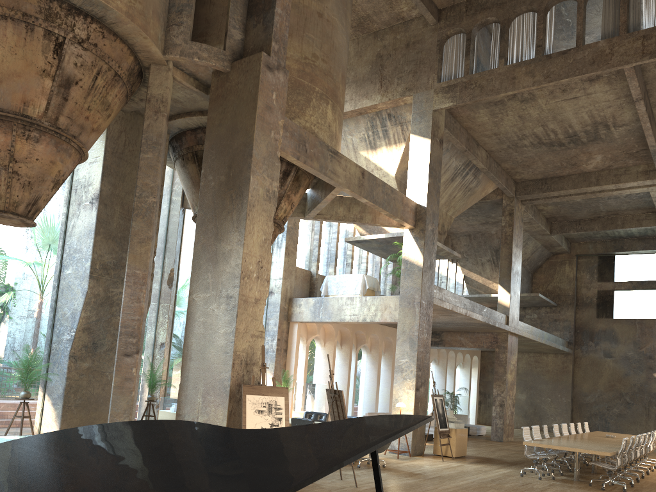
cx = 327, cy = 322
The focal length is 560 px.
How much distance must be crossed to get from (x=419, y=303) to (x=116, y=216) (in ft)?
24.0

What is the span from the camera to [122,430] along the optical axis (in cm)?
178

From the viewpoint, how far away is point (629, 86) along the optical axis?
12.8m

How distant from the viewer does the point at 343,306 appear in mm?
15816

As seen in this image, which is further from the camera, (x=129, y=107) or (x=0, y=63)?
(x=129, y=107)

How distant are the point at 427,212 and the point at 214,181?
7.08 meters

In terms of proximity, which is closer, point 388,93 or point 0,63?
point 0,63

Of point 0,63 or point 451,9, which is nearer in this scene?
point 0,63

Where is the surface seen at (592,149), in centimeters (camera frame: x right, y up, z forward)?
(814, 531, 1734)

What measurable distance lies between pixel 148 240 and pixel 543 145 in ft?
44.4

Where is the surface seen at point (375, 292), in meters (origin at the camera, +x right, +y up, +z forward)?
(1.43, 0.89, 16.90)

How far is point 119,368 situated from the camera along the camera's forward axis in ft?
27.1

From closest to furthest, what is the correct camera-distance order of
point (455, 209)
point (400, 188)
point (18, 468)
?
point (18, 468), point (400, 188), point (455, 209)

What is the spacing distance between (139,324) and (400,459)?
7192 mm

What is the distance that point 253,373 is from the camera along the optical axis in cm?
828

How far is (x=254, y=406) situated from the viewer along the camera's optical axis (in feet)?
25.4

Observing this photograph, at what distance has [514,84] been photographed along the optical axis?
13.3 m

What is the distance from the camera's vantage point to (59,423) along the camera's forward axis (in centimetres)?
990

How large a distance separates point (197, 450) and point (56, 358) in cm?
989

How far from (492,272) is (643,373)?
26.7ft

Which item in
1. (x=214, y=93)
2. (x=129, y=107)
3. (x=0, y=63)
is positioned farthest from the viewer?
(x=129, y=107)

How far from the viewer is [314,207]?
1340cm

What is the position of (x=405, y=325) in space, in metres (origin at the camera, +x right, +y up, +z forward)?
(1.96, -0.08, 14.15)
